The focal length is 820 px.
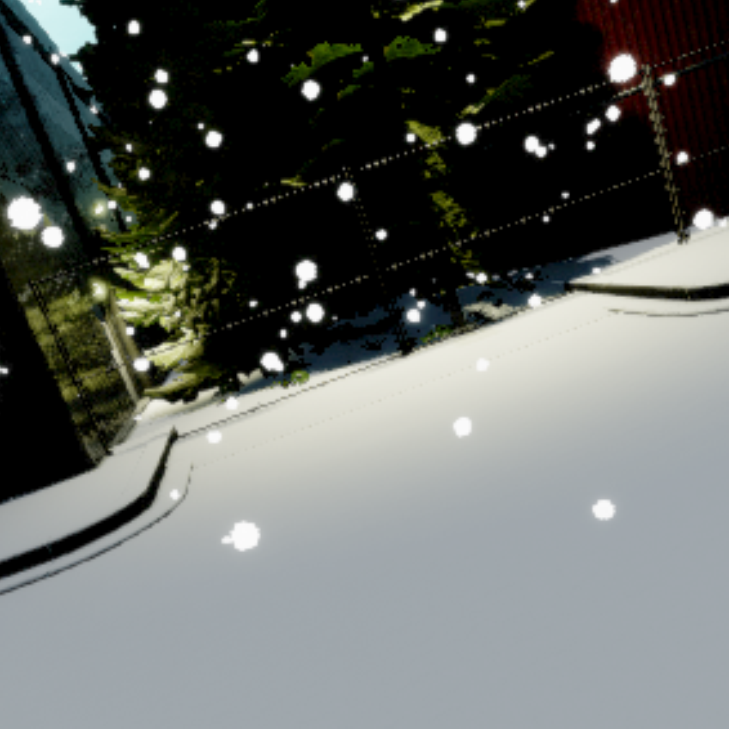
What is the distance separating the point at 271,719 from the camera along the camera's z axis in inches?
171

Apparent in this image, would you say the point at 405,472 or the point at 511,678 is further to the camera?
the point at 405,472

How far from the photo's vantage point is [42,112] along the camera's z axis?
22.9 m

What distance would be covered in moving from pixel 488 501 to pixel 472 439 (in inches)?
74.0

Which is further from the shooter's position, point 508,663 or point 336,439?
point 336,439

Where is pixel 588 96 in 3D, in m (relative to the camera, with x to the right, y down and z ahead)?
(4.72, -5.44, 18.23)

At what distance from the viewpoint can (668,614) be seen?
4.08 metres

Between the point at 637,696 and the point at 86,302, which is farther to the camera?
the point at 86,302

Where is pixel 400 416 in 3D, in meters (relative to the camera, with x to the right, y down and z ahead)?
(0.46, 0.72, 10.42)

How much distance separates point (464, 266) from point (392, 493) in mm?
9100

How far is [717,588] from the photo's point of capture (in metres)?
4.15

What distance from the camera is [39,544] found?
9.00 metres

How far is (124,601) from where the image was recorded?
7076 mm

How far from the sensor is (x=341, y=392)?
42.1ft

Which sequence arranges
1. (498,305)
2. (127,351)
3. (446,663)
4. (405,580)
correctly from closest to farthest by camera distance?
(446,663), (405,580), (498,305), (127,351)

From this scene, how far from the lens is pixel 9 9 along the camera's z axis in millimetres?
22551

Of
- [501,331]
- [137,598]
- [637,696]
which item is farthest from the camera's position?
[501,331]

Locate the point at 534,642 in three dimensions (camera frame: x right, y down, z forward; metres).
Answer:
(0.91, 1.51, 4.24)

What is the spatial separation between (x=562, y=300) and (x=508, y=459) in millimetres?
7392

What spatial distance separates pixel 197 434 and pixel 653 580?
10105 millimetres

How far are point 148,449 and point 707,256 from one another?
8913 mm

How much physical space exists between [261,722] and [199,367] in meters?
12.8

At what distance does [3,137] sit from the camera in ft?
55.3
